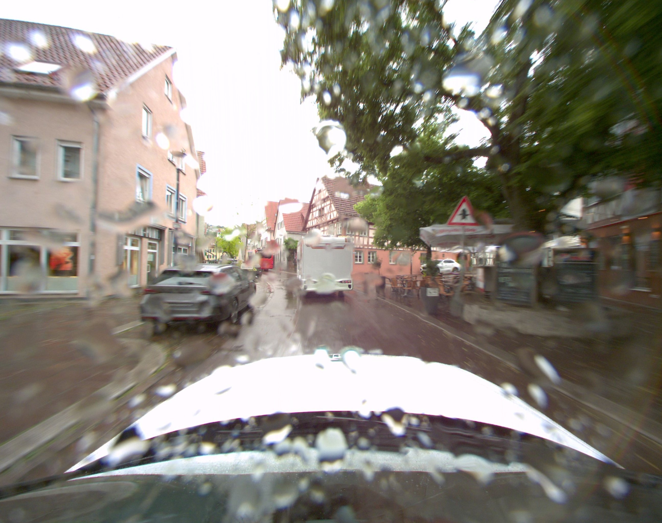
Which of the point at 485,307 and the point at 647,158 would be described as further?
the point at 485,307

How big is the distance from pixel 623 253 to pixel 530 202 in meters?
6.48

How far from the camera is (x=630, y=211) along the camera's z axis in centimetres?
867

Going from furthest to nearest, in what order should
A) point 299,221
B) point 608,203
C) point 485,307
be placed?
point 299,221 → point 608,203 → point 485,307

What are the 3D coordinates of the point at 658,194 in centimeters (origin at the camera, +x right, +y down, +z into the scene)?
(995, -199, 765)

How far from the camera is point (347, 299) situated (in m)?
10.3

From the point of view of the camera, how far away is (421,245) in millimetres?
14631

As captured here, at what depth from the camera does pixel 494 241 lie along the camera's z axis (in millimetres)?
8700

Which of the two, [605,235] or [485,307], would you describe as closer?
[485,307]

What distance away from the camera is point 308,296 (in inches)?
409

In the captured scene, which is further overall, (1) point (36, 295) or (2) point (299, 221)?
(2) point (299, 221)

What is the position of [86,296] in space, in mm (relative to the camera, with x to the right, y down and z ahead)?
(-8039, 1161, 7995)

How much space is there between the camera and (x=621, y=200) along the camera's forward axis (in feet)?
29.9

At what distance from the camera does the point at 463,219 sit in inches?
241

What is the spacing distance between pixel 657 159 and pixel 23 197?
15.4 metres

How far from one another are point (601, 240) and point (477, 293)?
757 centimetres

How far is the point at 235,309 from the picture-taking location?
6.15 metres

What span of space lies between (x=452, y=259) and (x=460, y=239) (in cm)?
1771

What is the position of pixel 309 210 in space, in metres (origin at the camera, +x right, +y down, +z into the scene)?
(-3.04, -5.74, 29.18)

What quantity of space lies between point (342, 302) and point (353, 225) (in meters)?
14.1

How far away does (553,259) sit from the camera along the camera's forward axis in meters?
5.86

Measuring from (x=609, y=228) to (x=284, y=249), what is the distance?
31768 millimetres

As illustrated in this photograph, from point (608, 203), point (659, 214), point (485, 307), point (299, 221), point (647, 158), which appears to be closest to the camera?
point (647, 158)
